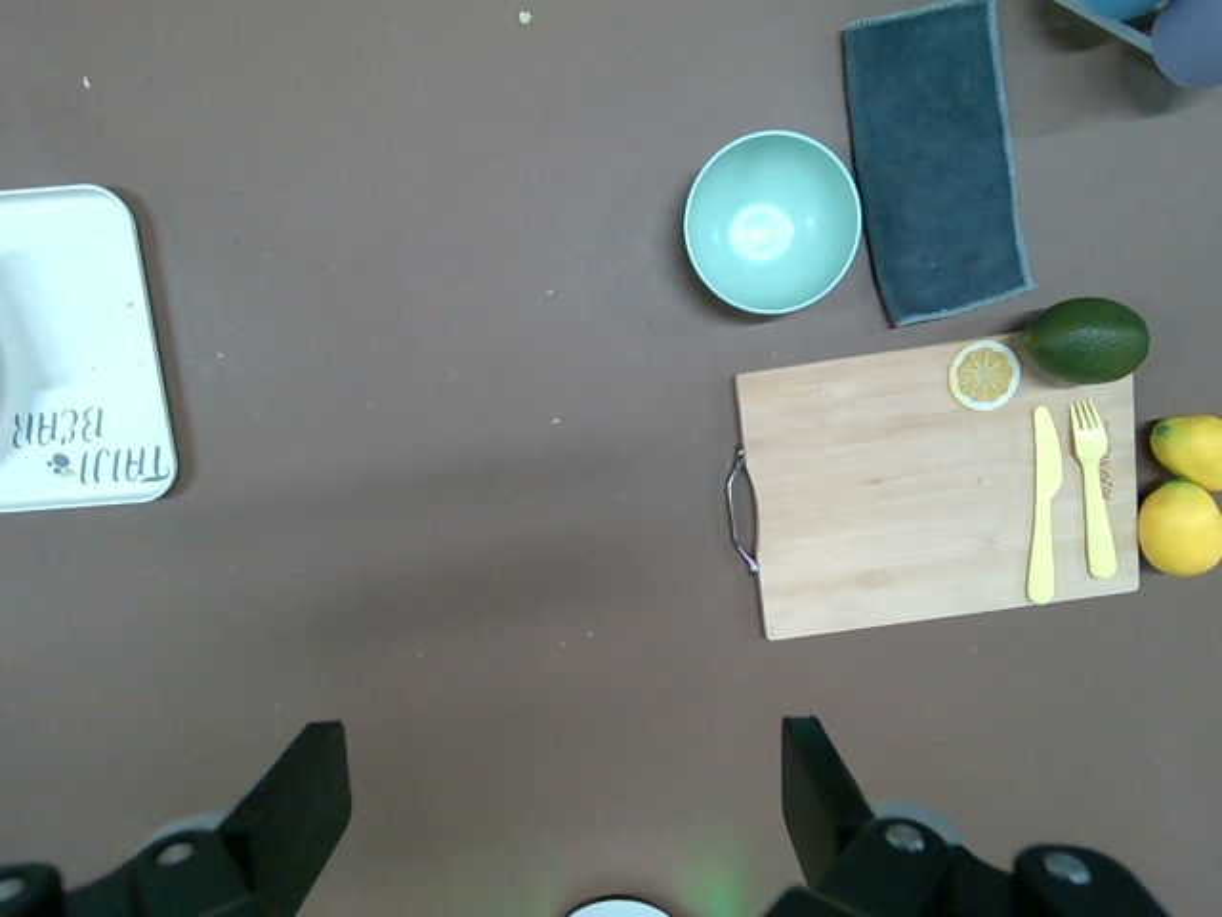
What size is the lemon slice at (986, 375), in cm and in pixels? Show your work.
Physical span ≈ 5.9 cm
Opposite edges: (949, 375), (1020, 375)
Apparent span = 1020 - 949 = 71 px
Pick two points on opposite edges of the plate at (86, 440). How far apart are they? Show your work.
Physical span ≈ 27.1 cm
Opposite edges: (88, 186), (88, 505)
Apparent span = 505 - 186 = 319 px
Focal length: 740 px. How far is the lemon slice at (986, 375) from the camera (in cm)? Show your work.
Depth = focal length * physical span / apparent span = 740 * 5.9 / 71 = 61.5 cm
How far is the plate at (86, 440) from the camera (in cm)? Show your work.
Depth = focal length * physical span / apparent span = 740 * 27.1 / 319 = 62.9 cm
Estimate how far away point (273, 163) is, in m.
0.60
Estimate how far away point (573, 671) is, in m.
0.68
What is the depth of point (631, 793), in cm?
69.6
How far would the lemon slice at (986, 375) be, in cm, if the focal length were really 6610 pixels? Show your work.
Depth = focal length * physical span / apparent span = 6610 * 5.9 / 71 = 549.3 cm
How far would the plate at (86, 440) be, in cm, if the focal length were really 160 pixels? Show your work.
Depth = focal length * physical span / apparent span = 160 * 27.1 / 319 = 13.6 cm
